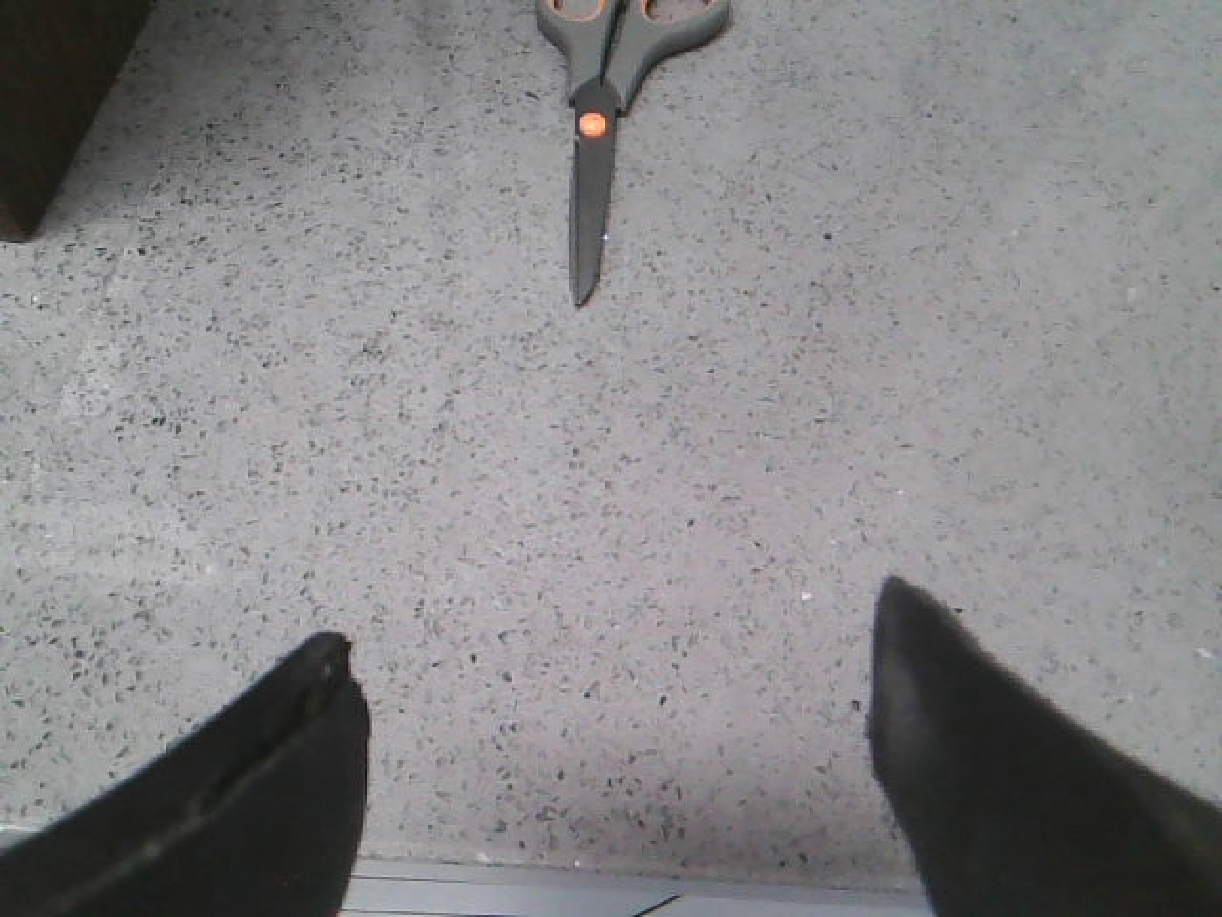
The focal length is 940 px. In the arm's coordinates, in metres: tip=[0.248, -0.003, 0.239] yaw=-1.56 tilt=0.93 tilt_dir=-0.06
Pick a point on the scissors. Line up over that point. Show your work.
Scissors: at (613, 46)
Where the gripper would land: (578, 867)
Gap right in the image ~ 0.010 m
Gap up in the image ~ 0.297 m
Image right, in the arm's axes = (cos(yaw), sin(yaw)) = (cos(-1.56), sin(-1.56)) = (0.011, -1.000)
Image up, in the arm's axes = (-sin(yaw), cos(yaw)) = (1.000, 0.011)
Move = gap right * image right + gap up * image up = 0.010 * (0.011, -1.000) + 0.297 * (1.000, 0.011) = (0.297, -0.007) m
New position = tip + move = (0.248, -0.003) + (0.297, -0.007) = (0.545, -0.010) m
Length of the move = sqrt(0.297**2 + (-0.007)**2) = 0.297 m
Lined up before the move (within 0.02 m)? 0.297 >= 0.02, so no
